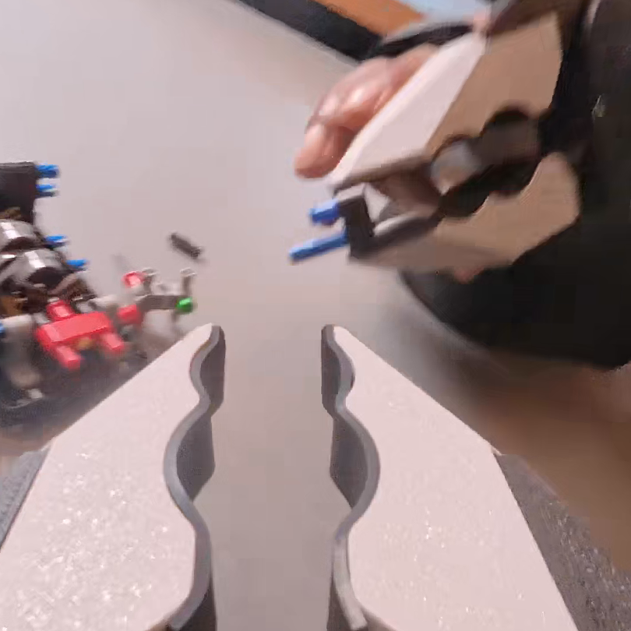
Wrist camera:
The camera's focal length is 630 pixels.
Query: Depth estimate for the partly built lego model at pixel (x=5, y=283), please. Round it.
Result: Around 20 cm
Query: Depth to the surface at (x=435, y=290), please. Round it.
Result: Around 36 cm
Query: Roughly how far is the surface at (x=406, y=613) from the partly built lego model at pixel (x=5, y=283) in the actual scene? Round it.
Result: Around 18 cm
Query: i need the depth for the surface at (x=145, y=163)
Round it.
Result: Around 34 cm
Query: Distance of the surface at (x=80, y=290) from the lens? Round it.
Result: Around 21 cm
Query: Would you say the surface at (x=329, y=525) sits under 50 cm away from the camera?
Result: Yes
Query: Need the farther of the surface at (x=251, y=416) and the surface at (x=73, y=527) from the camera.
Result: The surface at (x=251, y=416)
